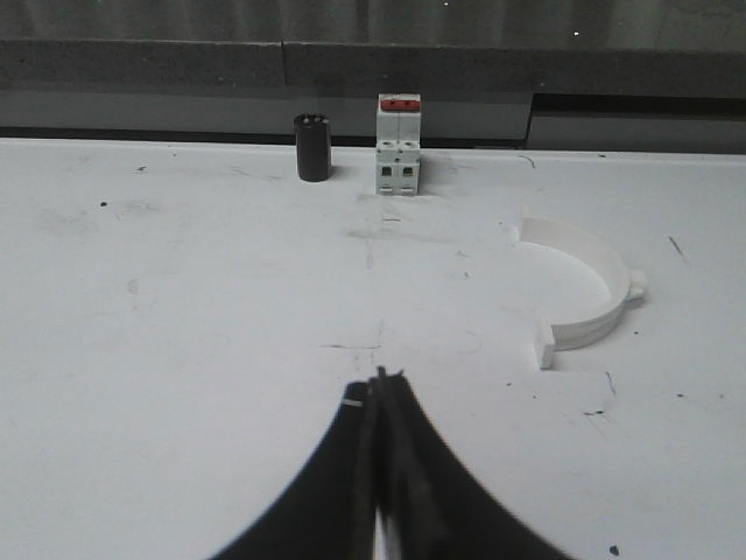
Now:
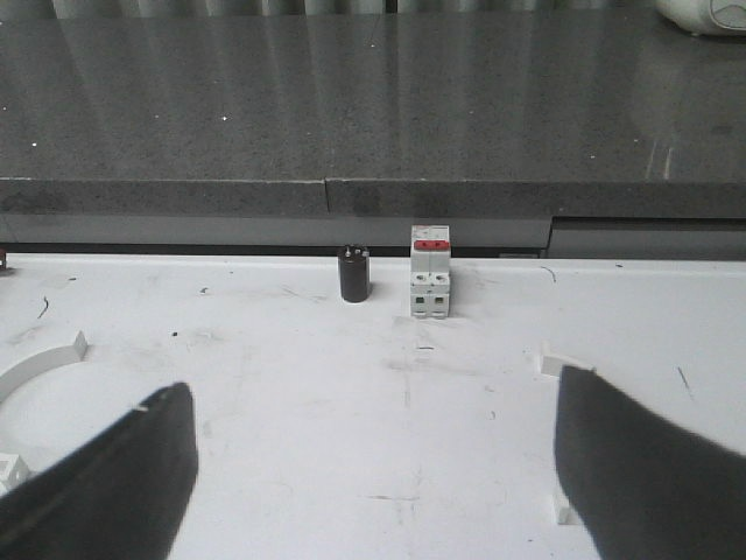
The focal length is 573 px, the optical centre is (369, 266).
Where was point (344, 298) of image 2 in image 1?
[301, 177]
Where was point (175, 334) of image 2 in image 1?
[104, 204]
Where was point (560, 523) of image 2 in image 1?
[542, 368]
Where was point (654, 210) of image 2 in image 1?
[641, 86]
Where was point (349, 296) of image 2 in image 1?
[306, 174]
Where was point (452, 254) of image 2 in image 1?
[423, 141]
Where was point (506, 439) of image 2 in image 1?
[481, 296]
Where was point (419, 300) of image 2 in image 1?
[385, 171]
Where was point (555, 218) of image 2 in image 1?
[536, 98]
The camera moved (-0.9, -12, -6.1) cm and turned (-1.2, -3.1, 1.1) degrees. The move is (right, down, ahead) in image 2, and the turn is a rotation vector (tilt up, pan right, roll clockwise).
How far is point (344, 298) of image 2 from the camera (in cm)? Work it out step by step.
Same point in image 1: (301, 177)
Lens distortion: small
Without the rotation = (301, 177) rotated by (1.2, 3.1, -1.1) degrees = (330, 166)
Disparity in y = 166 − 298 = -132 px
Pixels from centre = 166 − 266 = -100 px
Depth = (focal length × move down − pixels from centre × move ahead) ÷ disparity = (573 × (-12) − (-100) × (-6.1)) ÷ (-132) = (-6876 − 610) ÷ (-132) = -7486 ÷ (-132) = 56.7 cm
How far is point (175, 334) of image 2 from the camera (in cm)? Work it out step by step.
Same point in image 1: (104, 204)
Lens distortion: small
Without the rotation = (104, 204) rotated by (1.2, 3.1, -1.1) degrees = (139, 198)
Disparity in y = 198 − 334 = -136 px
Pixels from centre = 198 − 266 = -68 px
Depth = (focal length × move down − pixels from centre × move ahead) ÷ disparity = (573 × (-12) − (-68) × (-6.1)) ÷ (-136) = (-6876 − 414.8) ÷ (-136) = -7290.8 ÷ (-136) = 53.6 cm
